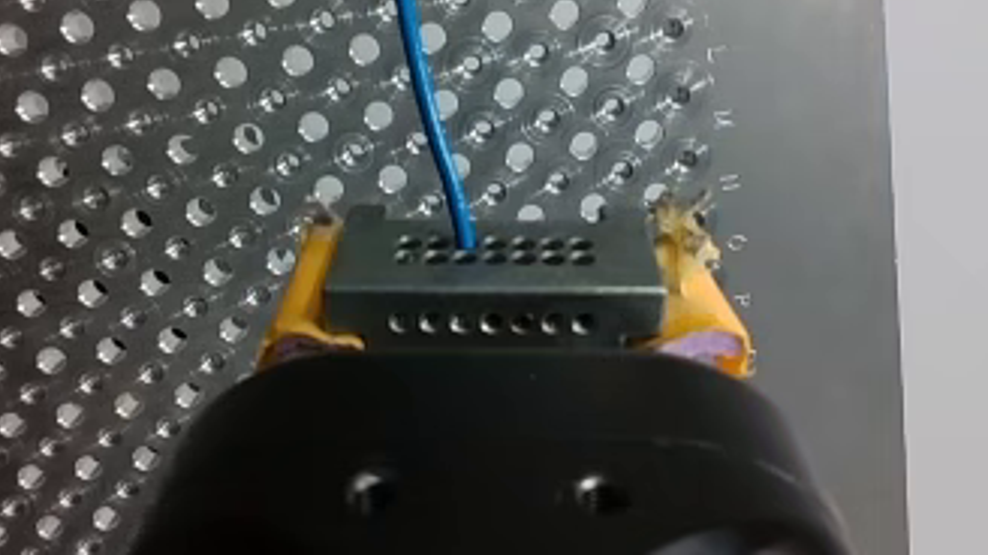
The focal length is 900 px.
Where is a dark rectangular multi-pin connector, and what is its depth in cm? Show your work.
Pixel: (552, 288)
Opposite edges: (326, 279), (661, 279)
Size in the image = 661 - 326 = 335 px
Actual size ≈ 4.1 cm
Distance = focal length × actual size / size in the image = 900 × 4.1 / 335 = 11.0 cm
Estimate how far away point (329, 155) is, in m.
0.29
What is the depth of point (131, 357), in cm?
30.1
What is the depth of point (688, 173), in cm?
30.7
